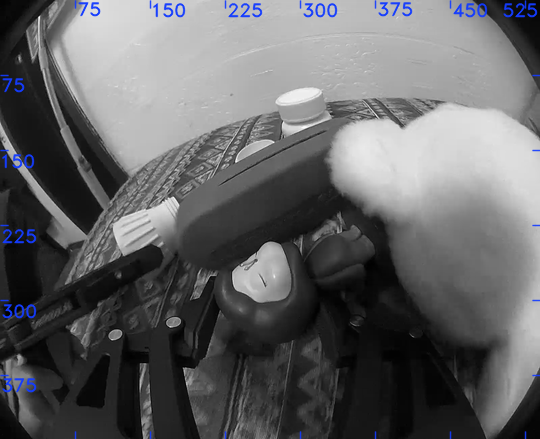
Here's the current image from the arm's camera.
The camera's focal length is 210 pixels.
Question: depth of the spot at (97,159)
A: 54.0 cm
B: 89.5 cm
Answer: A: 54.0 cm

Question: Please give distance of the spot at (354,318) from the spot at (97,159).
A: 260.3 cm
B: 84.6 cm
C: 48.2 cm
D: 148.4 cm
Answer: B: 84.6 cm

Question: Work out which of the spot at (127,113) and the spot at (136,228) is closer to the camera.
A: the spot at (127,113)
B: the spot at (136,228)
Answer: B: the spot at (136,228)

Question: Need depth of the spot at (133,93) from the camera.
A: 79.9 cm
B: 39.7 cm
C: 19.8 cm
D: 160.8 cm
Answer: B: 39.7 cm

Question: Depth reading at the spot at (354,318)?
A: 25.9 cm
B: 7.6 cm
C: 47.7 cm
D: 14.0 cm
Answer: B: 7.6 cm

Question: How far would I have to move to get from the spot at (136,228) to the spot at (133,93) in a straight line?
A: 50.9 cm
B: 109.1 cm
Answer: A: 50.9 cm

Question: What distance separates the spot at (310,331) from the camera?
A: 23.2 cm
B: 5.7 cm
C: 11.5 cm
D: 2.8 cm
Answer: C: 11.5 cm

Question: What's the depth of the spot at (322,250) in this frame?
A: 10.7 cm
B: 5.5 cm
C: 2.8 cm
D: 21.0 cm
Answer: A: 10.7 cm

